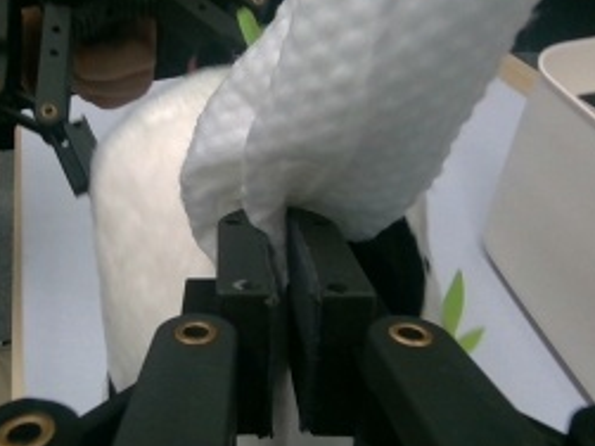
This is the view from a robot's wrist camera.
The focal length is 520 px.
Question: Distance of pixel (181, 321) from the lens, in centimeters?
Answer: Looks like 7.0 centimeters.

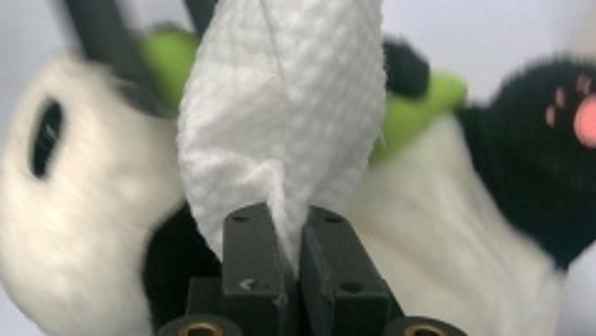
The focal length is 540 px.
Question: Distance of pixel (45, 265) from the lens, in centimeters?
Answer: Looks like 16.1 centimeters.

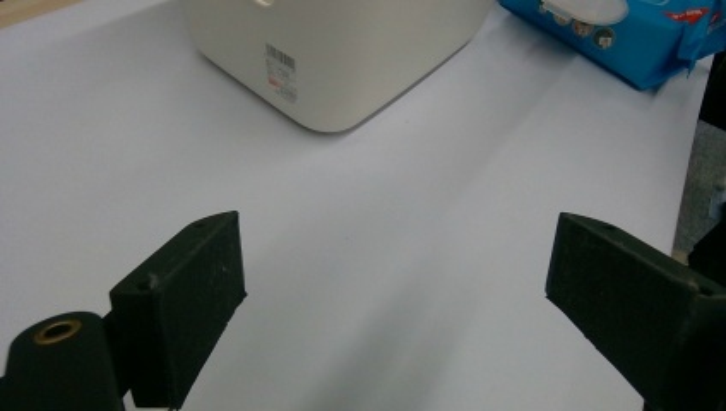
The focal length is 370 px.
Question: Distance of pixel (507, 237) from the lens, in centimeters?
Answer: Looks like 24.9 centimeters.

